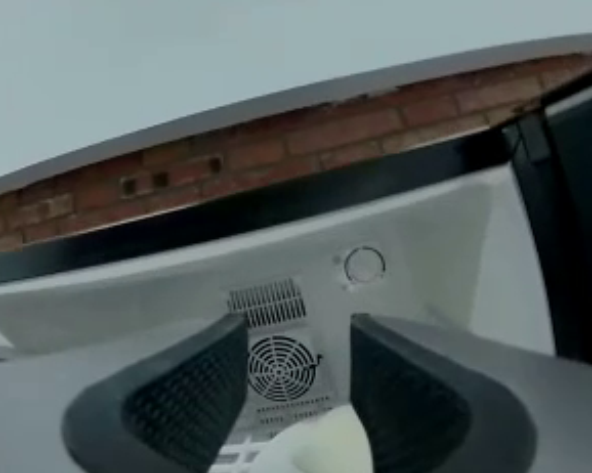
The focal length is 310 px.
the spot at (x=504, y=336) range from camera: 173 mm
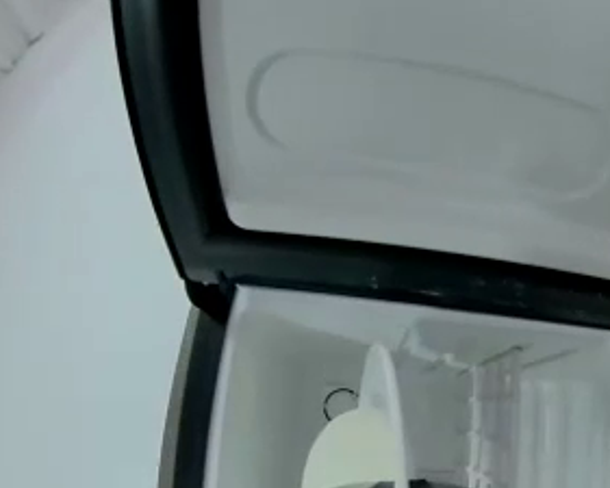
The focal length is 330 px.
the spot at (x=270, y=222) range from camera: 146 mm
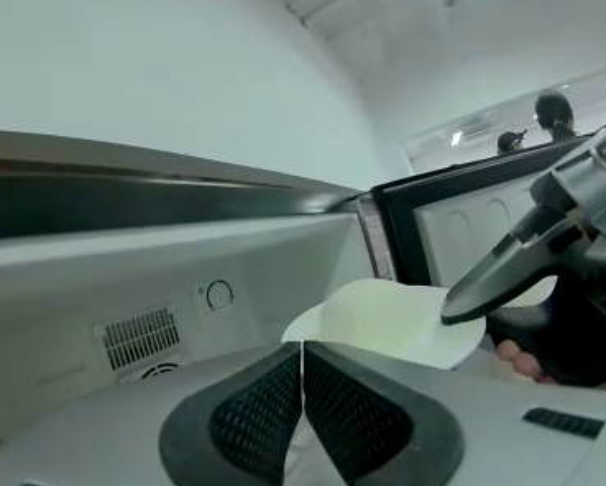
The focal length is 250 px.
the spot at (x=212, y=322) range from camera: 326 mm
